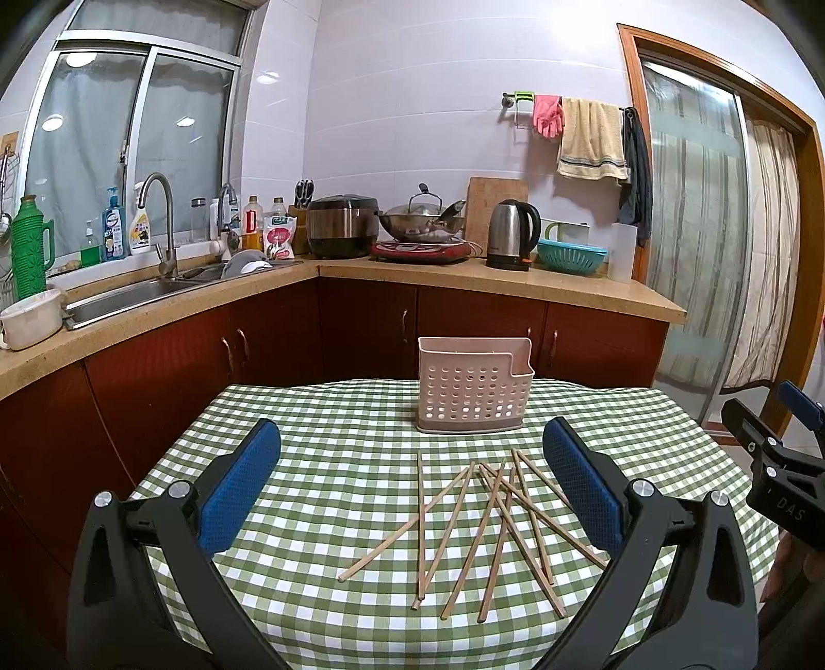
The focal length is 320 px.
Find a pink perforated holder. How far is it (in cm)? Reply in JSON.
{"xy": [473, 384], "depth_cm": 46.6}
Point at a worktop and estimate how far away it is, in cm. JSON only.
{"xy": [335, 437], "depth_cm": 47.3}
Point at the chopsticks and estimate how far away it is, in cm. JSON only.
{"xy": [479, 531], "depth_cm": 30.9}
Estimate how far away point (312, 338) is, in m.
1.04
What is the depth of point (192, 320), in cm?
58.8
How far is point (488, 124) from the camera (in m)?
1.15
